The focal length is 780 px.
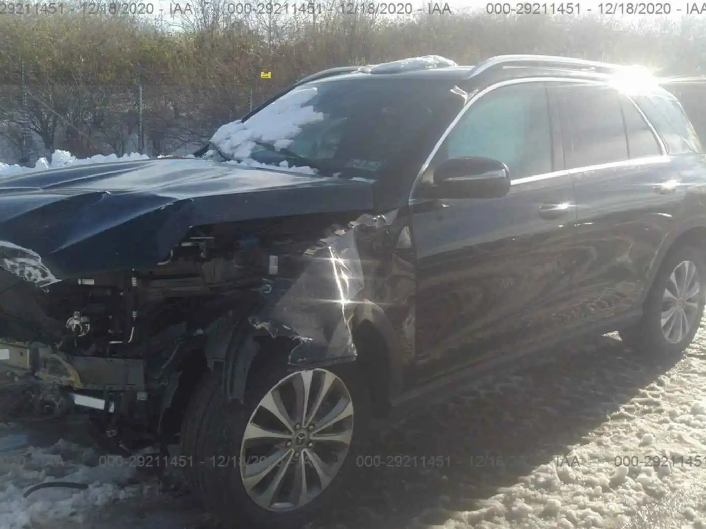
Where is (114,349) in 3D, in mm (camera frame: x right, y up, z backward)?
(-915, -328, -2976)

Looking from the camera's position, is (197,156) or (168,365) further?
(197,156)

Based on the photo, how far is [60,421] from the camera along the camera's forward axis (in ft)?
10.7

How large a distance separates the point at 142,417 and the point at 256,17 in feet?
76.6

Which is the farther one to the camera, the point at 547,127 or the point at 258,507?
the point at 547,127

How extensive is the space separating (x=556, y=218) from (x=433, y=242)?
3.38 ft

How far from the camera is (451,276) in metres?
3.73

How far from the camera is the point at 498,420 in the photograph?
4506mm

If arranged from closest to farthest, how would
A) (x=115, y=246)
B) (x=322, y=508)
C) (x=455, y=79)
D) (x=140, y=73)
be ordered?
1. (x=115, y=246)
2. (x=322, y=508)
3. (x=455, y=79)
4. (x=140, y=73)

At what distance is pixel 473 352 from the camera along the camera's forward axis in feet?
13.0

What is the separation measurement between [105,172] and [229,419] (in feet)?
4.96

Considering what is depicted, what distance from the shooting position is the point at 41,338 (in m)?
3.08

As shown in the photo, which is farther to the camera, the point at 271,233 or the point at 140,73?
the point at 140,73

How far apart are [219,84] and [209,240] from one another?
64.7 ft

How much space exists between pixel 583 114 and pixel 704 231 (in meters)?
1.69

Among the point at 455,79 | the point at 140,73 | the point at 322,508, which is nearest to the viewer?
the point at 322,508

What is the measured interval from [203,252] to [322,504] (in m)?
1.21

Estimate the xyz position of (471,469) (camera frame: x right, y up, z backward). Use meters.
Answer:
(0.59, -1.03, -3.89)

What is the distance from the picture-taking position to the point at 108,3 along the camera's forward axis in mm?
24120

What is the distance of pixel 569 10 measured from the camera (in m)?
21.0

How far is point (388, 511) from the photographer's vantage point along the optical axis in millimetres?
3466

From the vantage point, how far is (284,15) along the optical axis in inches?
984

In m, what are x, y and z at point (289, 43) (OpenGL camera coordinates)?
(-1.92, 6.69, -23.69)
